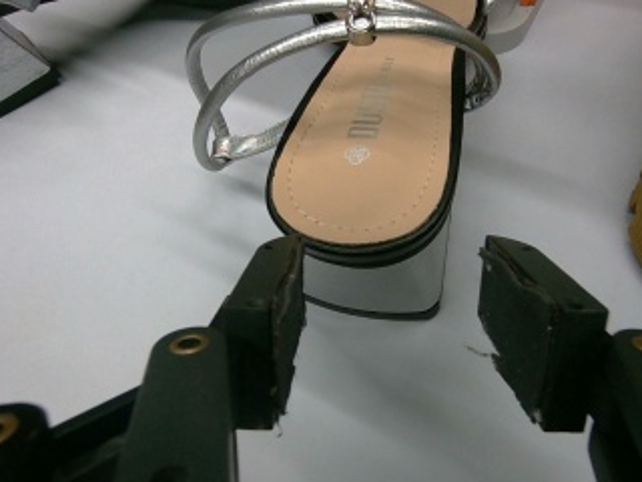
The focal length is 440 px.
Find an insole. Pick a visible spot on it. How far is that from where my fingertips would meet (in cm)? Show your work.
Where the fingertips would meet: pixel (388, 274), depth ≈ 11.2 cm
Insole: pixel (362, 167), depth ≈ 12.5 cm
Ahead = object depth - fingertip depth = 12.5 - 11.2 = 1.3 cm
Right of the fingertips ≈ -0.7 cm
Down from the fingertips ≈ -3.0 cm
Distance = √(ahead² + right² + down²) = √(1.3² + (-0.7)² + (-3.0)²) = 3.3 cm
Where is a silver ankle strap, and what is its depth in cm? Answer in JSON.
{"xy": [348, 31], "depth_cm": 12.2}
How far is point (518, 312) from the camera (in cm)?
8.0
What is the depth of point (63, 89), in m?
0.232
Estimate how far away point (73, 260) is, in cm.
17.3
